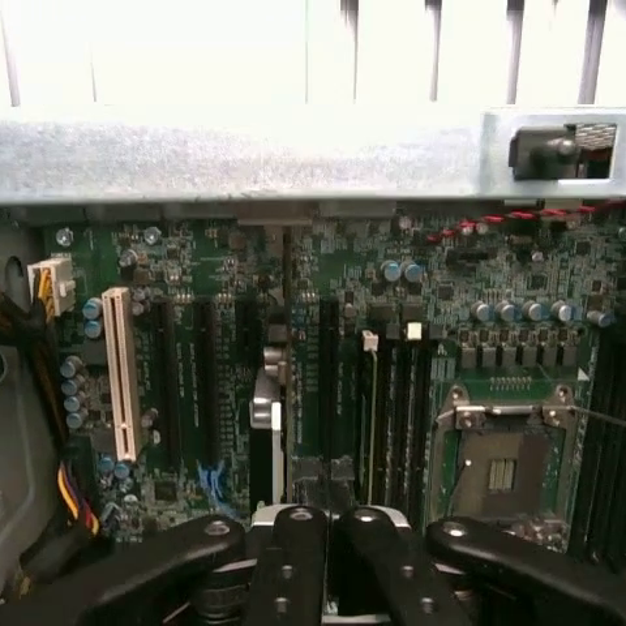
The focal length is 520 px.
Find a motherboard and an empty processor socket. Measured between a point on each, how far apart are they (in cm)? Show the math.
Motherboard: pixel (501, 286), depth ≈ 25.4 cm
Empty processor socket: pixel (500, 471), depth ≈ 27.8 cm
Offset in the image plane ≈ 10.0 cm
Depth offset = 27.8 − 25.4 = 2.4 cm
Distance = √(offset in the image plane² + depth offset²) = √(10.0² + 2.4²) = 10.3 cm
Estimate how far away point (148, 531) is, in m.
0.283
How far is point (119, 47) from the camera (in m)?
0.240
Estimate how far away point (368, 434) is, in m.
0.266
